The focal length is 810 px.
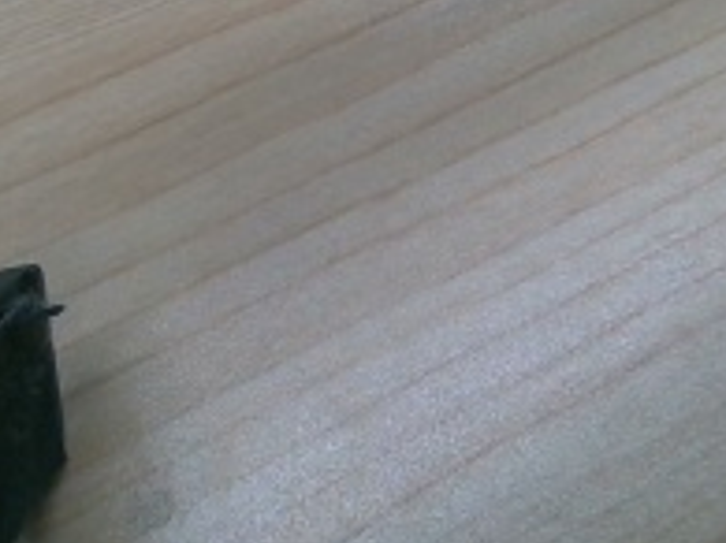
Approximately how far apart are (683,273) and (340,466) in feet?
0.167

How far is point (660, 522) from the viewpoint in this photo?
92 mm

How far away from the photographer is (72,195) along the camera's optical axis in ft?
0.366

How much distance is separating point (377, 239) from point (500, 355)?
2.2 cm

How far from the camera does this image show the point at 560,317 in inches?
4.05

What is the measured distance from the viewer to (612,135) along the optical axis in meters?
0.115

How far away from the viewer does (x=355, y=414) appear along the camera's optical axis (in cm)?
9.8

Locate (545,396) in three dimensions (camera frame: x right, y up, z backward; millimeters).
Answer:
(22, -15, -99)

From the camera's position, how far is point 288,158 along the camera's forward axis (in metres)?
0.114

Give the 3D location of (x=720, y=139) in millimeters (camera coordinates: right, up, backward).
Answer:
(51, 19, -114)

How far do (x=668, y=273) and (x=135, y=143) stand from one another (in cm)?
7.5

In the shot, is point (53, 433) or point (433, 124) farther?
point (433, 124)

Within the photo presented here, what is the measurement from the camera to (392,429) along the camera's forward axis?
0.319 ft

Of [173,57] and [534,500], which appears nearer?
[534,500]

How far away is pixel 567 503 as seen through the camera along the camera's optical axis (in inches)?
3.68

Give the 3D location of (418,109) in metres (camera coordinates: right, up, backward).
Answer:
(0.008, 0.024, -0.117)

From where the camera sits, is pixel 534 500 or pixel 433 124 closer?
pixel 534 500

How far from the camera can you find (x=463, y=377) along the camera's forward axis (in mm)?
100

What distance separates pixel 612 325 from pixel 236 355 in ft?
0.156

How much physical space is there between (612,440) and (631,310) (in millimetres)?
17

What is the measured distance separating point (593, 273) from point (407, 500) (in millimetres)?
38
